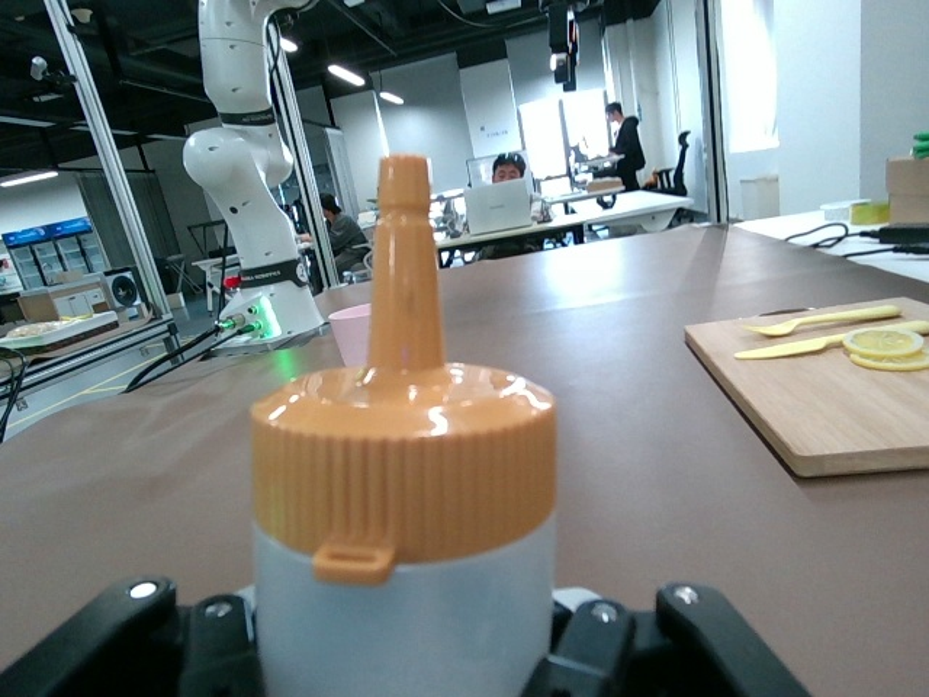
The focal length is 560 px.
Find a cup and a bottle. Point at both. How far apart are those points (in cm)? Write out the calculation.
Cup: pixel (350, 323), depth ≈ 50.7 cm
Bottle: pixel (404, 468), depth ≈ 7.9 cm
Difference in the image plane ≈ 10.6 cm
Depth difference = 50.7 − 7.9 = 42.8 cm
Total distance = √(difference in the image plane² + depth difference²) = √(10.6² + 42.8²) = 44.1 cm
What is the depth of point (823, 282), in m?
0.796
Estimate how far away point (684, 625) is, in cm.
10.1
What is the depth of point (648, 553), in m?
0.314
